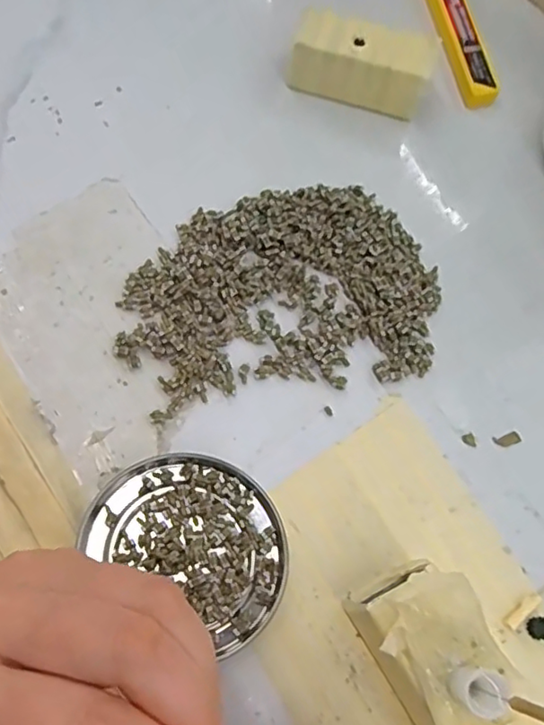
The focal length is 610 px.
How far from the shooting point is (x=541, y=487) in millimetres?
263

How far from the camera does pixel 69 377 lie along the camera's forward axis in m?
0.258

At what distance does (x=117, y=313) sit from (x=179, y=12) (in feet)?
0.573

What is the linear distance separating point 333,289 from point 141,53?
0.161 metres

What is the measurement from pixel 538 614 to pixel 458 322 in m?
0.129

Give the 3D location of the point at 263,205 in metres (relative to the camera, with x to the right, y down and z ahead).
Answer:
(-0.006, -0.069, 0.293)

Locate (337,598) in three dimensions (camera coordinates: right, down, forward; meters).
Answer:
(0.026, 0.094, 0.234)

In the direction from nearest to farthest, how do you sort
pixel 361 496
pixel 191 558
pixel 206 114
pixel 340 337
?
pixel 191 558
pixel 361 496
pixel 340 337
pixel 206 114

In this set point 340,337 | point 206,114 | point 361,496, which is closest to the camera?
point 361,496

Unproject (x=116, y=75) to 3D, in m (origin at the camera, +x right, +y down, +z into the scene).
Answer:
(-0.080, -0.140, 0.325)

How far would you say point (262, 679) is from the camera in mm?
218

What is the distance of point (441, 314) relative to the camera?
289 millimetres

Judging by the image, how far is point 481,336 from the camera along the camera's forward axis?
28.9cm

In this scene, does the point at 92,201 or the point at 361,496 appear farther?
the point at 92,201

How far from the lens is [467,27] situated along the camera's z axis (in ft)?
1.134

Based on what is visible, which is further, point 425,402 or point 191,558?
point 425,402

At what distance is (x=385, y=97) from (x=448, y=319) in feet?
0.372

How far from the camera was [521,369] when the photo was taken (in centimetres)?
28.5

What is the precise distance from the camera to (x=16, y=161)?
0.975 feet

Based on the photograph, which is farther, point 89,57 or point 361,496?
point 89,57

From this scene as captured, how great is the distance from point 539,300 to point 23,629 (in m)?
0.262

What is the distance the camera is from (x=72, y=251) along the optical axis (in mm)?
282

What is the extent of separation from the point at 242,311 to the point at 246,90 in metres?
0.126
